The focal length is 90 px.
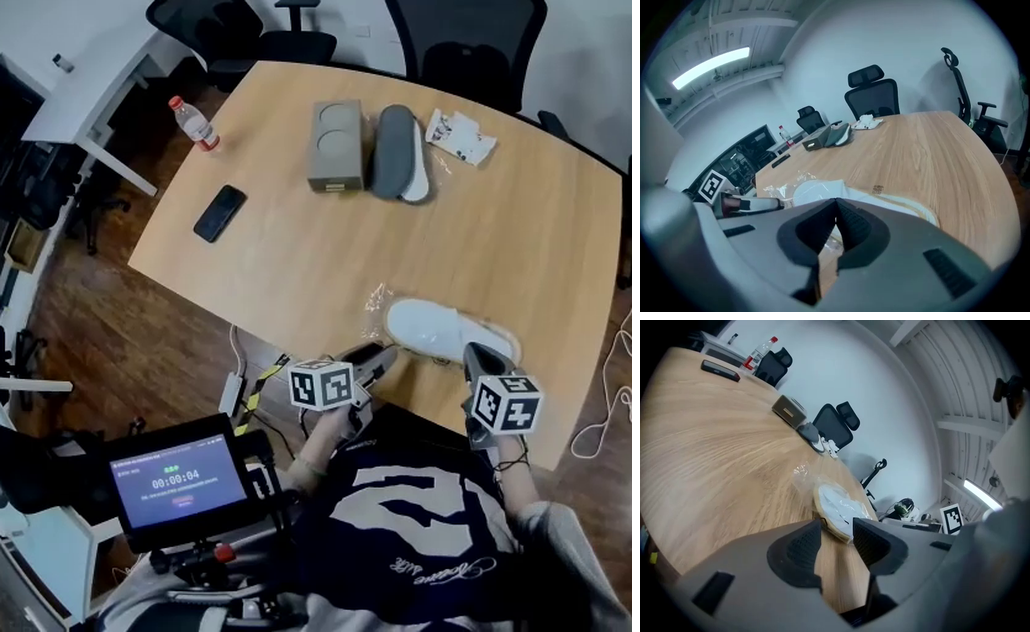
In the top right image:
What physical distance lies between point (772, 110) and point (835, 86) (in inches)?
76.40

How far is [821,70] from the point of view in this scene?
1.284 meters

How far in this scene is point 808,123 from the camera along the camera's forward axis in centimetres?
163.2

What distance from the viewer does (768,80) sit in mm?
1890

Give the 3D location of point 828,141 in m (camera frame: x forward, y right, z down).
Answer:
(0.474, -0.034, -0.071)

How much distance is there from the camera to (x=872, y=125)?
0.456 m

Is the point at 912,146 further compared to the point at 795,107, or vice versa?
the point at 795,107

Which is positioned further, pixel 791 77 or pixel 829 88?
pixel 791 77

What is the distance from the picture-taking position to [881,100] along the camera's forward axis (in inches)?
30.27

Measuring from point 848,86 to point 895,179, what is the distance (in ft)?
5.149

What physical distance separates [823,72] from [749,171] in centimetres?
292.9

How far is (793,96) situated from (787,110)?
552 millimetres

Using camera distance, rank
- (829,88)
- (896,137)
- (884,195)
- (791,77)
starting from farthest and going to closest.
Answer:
(791,77) → (829,88) → (896,137) → (884,195)

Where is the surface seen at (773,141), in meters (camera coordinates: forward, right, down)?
(2.366, -1.752, -0.393)

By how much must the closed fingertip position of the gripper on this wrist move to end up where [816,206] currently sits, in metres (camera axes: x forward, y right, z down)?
(-0.023, -0.010, -0.002)

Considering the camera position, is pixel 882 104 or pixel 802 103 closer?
pixel 882 104

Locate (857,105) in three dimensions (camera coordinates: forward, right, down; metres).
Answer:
(0.864, 0.232, -0.509)

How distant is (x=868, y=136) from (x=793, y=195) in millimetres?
373

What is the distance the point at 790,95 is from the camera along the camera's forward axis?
2.021 m

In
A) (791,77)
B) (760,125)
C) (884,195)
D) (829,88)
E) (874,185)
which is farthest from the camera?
(760,125)

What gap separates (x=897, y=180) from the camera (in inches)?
6.69

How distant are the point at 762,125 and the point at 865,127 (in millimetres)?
2724

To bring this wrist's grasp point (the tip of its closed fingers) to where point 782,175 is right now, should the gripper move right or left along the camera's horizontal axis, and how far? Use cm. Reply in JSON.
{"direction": "left", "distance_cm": 24.7}

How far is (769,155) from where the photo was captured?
5.985 feet

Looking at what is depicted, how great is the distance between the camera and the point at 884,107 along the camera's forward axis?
78.1 centimetres

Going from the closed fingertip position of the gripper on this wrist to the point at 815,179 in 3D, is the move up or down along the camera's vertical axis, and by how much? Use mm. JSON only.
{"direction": "down", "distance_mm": 26}

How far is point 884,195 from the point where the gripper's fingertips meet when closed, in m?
0.117
